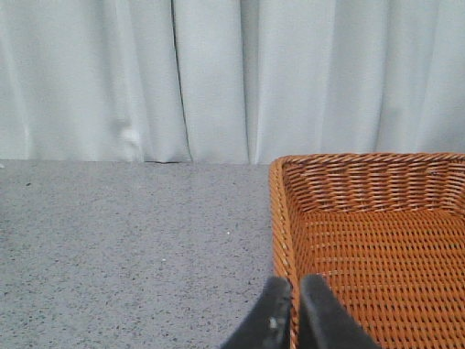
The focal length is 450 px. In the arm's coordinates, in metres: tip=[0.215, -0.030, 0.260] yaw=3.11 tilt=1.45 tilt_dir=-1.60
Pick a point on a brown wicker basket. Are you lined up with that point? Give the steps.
Brown wicker basket: pixel (454, 265)
Going straight down, the gripper lands: below the picture
Gap right in the picture ~ 0.155 m
Gap up in the picture ~ 0.242 m
Picture right, in the arm's axes = (cos(yaw), sin(yaw)) = (cos(3.11), sin(3.11)) = (-1.000, 0.032)
Picture up, in the arm's axes = (-sin(yaw), cos(yaw)) = (-0.032, -1.000)
Move = gap right * picture right + gap up * picture up = 0.155 * (-1.000, 0.032) + 0.242 * (-0.032, -1.000) = (-0.163, -0.237) m
Goal = tip + move = (0.215, -0.030) + (-0.163, -0.237) = (0.052, -0.267) m
Length of the move = sqrt((-0.163)**2 + (-0.237)**2) = 0.288 m
Lined up (within 0.02 m)? 0.288 >= 0.02, so no
